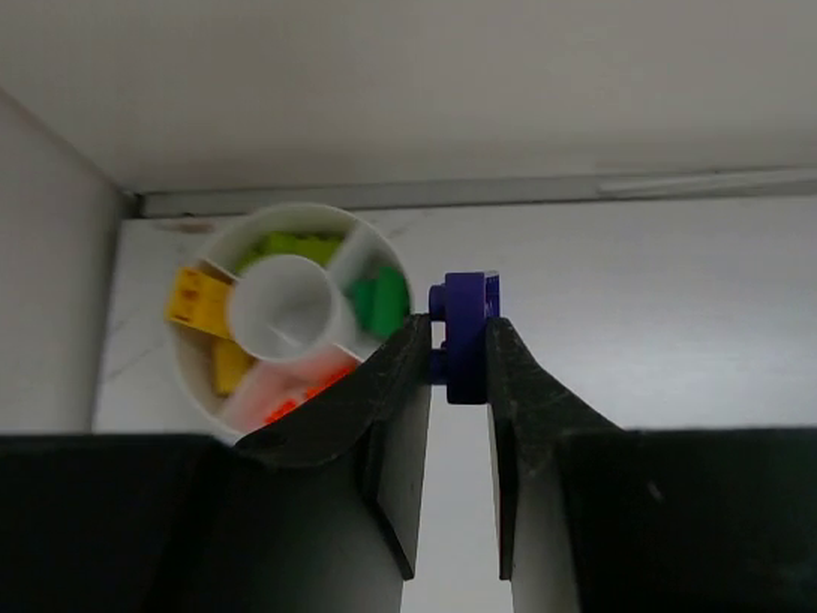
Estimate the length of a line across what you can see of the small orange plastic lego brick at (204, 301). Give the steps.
True span ≈ 3.1 cm
Edge pixels: (196, 329), (212, 278)
Span in pixels = sqrt((212 - 196)^2 + (329 - 278)^2) = 53 px
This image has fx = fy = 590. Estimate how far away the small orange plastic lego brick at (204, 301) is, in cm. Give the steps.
Distance = focal length * true span / span in pixels = 590 * 3.1 / 53 = 34.5 cm
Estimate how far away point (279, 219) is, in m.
0.388
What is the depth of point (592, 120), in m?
0.436
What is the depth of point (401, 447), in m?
0.087
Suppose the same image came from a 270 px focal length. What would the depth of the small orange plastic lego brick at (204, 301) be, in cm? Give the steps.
Distance = focal length * true span / span in pixels = 270 * 3.1 / 53 = 15.8 cm
